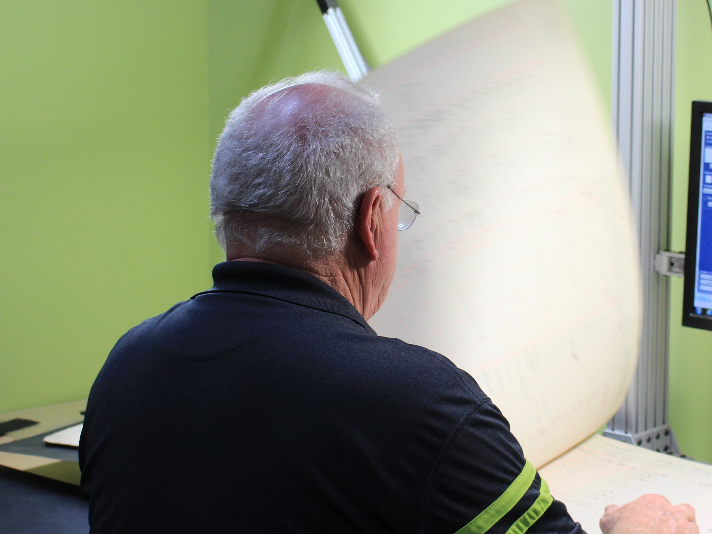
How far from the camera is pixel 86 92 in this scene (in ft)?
7.76

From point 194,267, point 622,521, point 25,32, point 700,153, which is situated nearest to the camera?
point 622,521

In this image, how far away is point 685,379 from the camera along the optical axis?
1.90 m

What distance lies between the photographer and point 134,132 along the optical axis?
2470 millimetres

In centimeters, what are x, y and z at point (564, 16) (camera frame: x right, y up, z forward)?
(26, 31, 133)

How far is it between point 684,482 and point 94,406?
0.84m

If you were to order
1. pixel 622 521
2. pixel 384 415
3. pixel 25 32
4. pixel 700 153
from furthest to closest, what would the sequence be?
pixel 25 32 → pixel 700 153 → pixel 622 521 → pixel 384 415

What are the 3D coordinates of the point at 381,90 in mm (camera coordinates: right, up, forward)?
(29, 200, 1225)

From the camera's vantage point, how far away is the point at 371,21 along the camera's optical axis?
231cm

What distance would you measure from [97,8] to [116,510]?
5.28 feet

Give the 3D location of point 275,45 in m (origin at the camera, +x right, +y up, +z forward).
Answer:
(-0.18, 0.51, 2.50)

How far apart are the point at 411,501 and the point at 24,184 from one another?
1599mm

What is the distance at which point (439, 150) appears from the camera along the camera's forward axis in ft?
4.04

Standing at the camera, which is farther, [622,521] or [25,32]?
[25,32]

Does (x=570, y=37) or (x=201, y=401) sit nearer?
(x=201, y=401)

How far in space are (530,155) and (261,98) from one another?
0.39m

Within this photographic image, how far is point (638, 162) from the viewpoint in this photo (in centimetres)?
167

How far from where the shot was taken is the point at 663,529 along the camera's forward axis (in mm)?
1205

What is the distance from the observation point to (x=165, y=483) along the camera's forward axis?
943mm

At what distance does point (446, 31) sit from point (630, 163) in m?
0.54

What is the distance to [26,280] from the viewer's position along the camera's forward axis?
231 centimetres

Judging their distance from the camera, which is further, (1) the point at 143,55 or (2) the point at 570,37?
(1) the point at 143,55

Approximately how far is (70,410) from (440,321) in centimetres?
113
